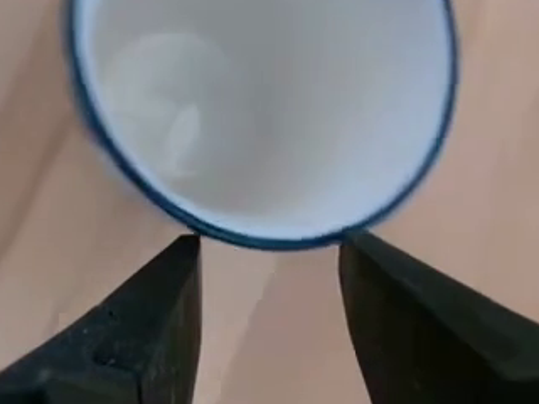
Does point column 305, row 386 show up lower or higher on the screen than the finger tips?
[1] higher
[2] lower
[2] lower
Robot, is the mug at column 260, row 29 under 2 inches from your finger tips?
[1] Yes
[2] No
[2] No
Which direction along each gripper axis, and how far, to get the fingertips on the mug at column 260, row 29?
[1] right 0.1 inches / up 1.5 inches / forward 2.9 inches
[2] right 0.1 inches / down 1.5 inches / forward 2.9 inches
[1] right 0.1 inches / up 1.5 inches / forward 2.9 inches
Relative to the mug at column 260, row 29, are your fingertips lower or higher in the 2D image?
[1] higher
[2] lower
[2] lower
